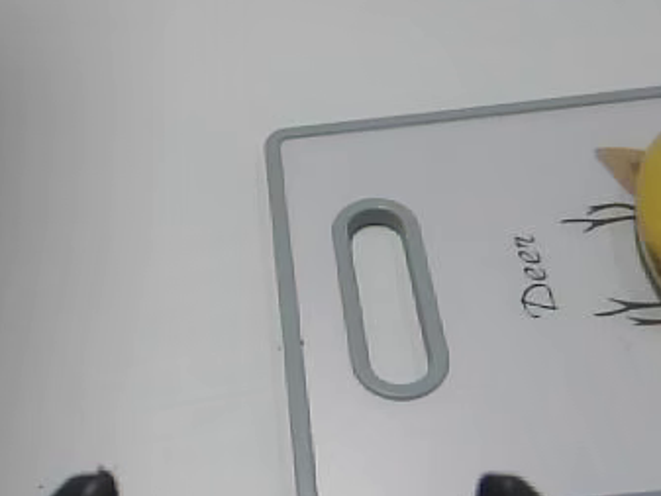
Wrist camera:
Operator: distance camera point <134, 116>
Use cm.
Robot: I'd estimate 49.3 centimetres.
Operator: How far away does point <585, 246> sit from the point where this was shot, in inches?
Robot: 16.6 inches, roughly.
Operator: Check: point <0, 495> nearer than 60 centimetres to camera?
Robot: Yes
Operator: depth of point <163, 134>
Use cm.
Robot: Depth: 48.3 centimetres.
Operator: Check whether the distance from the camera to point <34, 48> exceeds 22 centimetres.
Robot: Yes
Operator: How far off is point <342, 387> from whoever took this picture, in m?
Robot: I'd say 0.377 metres.
